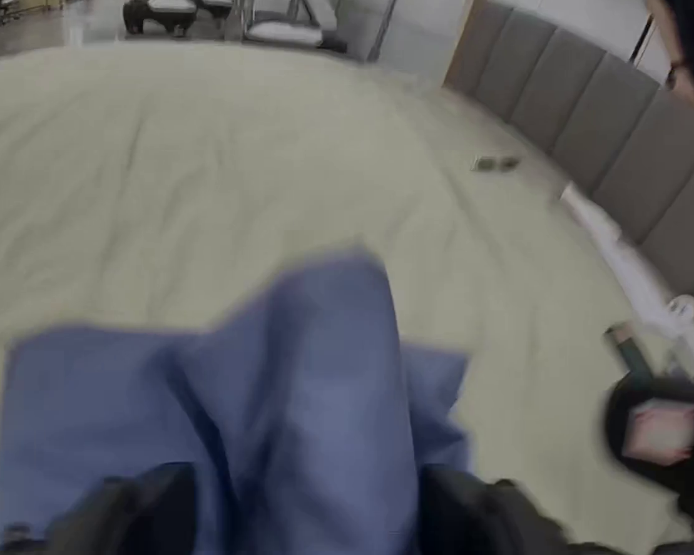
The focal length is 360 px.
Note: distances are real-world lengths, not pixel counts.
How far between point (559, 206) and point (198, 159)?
1.995ft

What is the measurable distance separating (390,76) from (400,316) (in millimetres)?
899

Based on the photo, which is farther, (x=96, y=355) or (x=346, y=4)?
(x=346, y=4)

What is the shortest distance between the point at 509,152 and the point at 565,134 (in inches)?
8.19

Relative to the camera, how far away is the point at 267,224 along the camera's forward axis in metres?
0.251

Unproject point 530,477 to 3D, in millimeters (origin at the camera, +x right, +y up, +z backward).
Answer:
(119, -120, -181)

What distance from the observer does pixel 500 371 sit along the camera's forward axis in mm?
234

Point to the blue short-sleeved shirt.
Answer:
[287,467]

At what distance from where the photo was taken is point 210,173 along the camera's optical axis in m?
0.277

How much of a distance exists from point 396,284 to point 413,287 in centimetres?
1.5

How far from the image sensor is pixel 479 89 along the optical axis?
3.071 feet

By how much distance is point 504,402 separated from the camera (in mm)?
216

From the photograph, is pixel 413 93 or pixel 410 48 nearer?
pixel 413 93

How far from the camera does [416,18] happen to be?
8.118ft

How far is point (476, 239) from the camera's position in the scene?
35.5cm

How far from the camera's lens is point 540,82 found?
760 millimetres

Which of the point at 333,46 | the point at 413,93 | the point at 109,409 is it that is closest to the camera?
the point at 109,409

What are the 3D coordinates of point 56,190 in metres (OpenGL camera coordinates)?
(-0.215, 0.073, -0.203)
